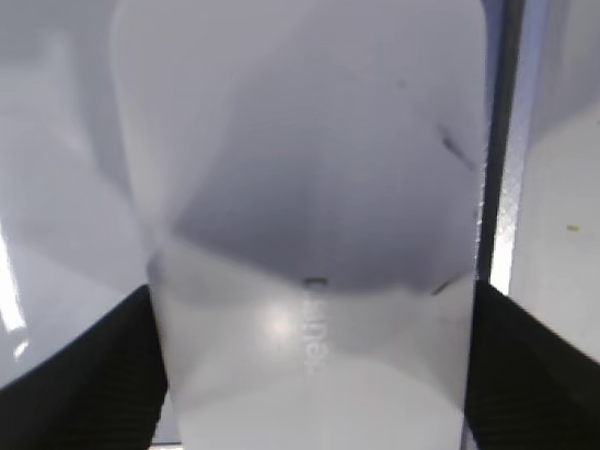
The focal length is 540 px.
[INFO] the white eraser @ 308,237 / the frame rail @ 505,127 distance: 5.8 centimeters
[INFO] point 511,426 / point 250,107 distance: 6.9 centimeters
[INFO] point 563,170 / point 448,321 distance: 5.9 centimeters
